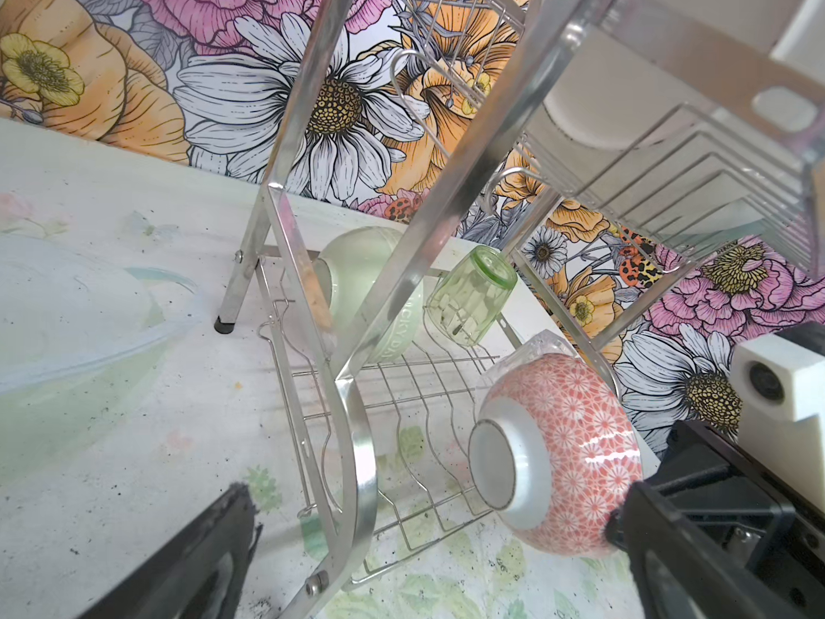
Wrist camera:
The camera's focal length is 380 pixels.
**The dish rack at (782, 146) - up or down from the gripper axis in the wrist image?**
Up.

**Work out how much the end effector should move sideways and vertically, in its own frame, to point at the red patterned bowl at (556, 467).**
0.063 m to the right, 0.079 m down.

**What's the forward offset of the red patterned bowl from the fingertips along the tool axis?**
Approximately 0.078 m.

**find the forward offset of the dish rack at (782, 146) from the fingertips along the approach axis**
Approximately 0.026 m.

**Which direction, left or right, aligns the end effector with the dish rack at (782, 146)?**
Right.

